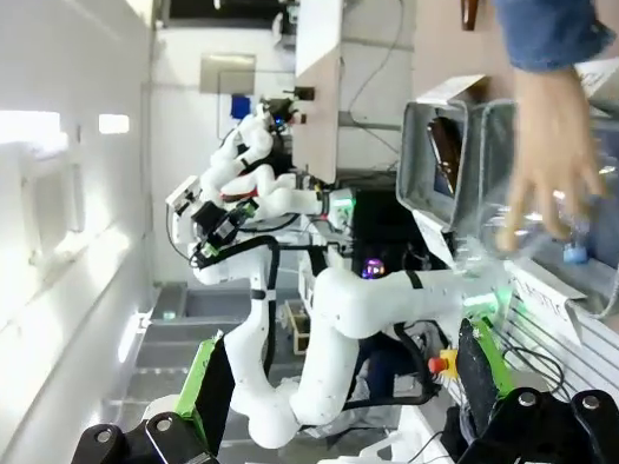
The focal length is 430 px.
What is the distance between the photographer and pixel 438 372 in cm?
98.8

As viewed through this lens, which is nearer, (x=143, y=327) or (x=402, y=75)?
(x=402, y=75)

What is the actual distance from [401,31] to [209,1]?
134.77 inches

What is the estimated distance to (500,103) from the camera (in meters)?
0.52

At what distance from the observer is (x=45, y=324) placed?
2.31 meters

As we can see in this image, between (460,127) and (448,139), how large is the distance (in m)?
0.03

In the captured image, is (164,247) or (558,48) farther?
(164,247)

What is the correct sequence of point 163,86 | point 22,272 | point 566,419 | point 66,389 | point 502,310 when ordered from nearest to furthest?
point 566,419 → point 502,310 → point 22,272 → point 66,389 → point 163,86

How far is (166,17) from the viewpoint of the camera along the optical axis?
4852mm

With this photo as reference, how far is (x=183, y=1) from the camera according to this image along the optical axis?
4.83m

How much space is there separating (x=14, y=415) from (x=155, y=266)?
11.974 ft

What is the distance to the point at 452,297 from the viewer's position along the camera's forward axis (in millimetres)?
898

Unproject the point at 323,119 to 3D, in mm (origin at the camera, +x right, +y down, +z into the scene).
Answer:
(63, -520, 1938)

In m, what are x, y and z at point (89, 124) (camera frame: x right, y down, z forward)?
(-1.856, -0.908, 3.213)

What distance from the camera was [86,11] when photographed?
2910 mm

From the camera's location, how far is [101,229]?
3521 mm

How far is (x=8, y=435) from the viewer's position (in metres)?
1.67

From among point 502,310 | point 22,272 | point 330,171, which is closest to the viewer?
point 502,310

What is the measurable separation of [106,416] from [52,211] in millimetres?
1695

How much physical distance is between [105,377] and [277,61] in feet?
13.31

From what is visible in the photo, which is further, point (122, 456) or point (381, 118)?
point (381, 118)

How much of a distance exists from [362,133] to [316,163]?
0.67 m

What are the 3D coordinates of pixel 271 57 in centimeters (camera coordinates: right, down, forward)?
(-48.3, -218.6, 506.0)
